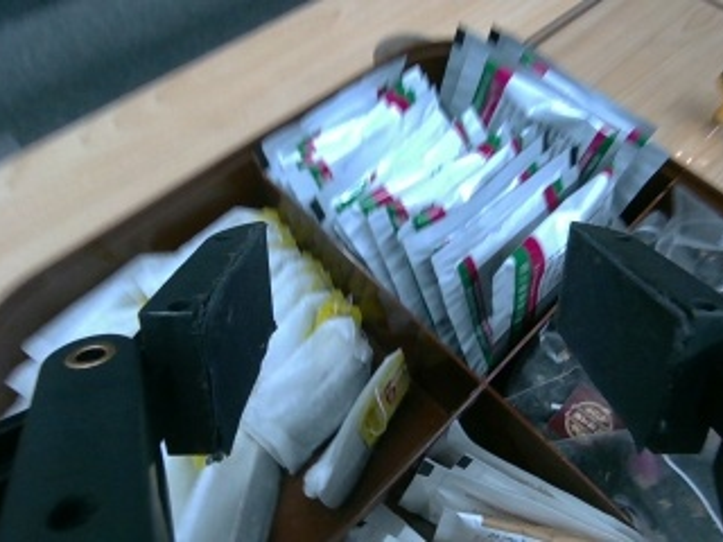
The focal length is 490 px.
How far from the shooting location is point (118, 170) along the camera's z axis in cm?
26.7

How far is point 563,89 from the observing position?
0.656 feet

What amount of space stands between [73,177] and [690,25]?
420 millimetres

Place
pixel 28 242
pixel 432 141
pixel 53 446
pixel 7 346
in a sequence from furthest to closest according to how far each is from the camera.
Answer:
pixel 28 242, pixel 432 141, pixel 7 346, pixel 53 446

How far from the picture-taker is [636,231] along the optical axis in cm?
19.7

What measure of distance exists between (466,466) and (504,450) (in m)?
0.021

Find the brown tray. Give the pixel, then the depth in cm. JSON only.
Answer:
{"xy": [73, 306], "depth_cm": 18.0}

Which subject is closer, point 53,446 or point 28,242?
point 53,446

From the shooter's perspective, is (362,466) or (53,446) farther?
(362,466)

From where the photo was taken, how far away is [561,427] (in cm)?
16.4

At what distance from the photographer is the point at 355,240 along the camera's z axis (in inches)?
7.44

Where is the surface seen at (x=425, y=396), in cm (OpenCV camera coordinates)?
(2.7, 5.2, 20.1)

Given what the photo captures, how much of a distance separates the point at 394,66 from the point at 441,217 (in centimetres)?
8.7

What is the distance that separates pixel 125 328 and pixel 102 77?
131.3 cm

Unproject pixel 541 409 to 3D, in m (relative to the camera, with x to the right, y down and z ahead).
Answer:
(0.063, 0.049, 0.168)

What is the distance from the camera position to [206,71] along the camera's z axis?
1.005 feet

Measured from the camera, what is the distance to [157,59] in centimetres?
128.9

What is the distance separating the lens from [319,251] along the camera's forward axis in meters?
0.200
